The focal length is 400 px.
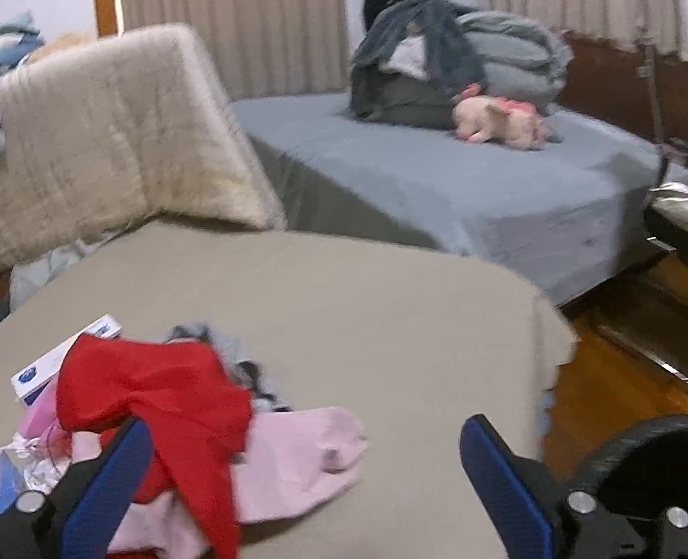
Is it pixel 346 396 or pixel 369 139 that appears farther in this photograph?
pixel 369 139

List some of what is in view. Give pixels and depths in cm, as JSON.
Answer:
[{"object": "red cloth", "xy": [157, 395], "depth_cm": 17.5}, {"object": "pale pink cloth", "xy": [299, 459], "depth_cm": 21.7}]

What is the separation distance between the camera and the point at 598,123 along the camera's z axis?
5.867ft

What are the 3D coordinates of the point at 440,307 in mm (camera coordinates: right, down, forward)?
(92, 26, 371)

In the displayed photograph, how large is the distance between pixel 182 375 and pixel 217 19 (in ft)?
8.155

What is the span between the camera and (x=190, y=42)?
1.408 ft

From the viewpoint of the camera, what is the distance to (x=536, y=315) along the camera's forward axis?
0.376 metres

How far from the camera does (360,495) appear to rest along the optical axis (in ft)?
0.711

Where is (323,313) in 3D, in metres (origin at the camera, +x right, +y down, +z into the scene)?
(-0.019, 0.031, 0.365)

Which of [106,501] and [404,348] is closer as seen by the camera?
[106,501]

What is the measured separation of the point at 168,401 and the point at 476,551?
0.633 feet

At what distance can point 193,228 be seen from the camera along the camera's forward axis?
52.4 cm

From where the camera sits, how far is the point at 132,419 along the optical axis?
99mm

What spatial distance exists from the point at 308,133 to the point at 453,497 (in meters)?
1.182

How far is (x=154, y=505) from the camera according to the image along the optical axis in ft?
0.457

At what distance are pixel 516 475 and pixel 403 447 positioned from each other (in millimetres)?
180

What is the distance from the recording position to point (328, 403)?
0.278m

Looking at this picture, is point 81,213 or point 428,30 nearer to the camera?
point 81,213
